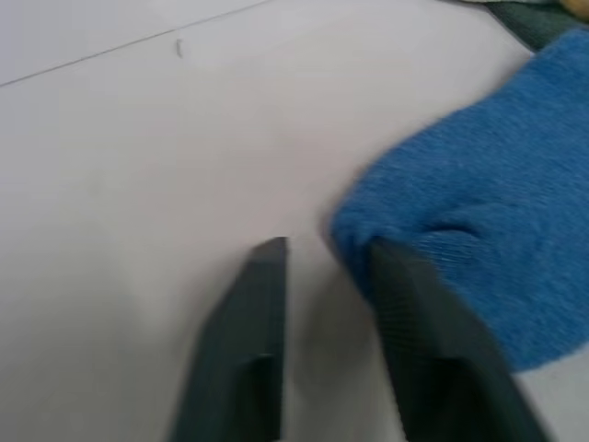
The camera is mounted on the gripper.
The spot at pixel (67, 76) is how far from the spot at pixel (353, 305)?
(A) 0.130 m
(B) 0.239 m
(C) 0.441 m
(A) 0.130 m
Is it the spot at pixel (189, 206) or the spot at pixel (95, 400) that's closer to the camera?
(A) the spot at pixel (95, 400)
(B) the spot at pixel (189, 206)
(A) the spot at pixel (95, 400)
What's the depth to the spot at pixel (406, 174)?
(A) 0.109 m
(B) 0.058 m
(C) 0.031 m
(A) 0.109 m
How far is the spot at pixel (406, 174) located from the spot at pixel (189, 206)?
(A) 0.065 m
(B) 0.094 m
(A) 0.065 m
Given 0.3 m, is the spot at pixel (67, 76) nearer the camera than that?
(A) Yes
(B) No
(A) Yes
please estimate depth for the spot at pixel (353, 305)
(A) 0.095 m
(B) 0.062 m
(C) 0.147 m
(A) 0.095 m
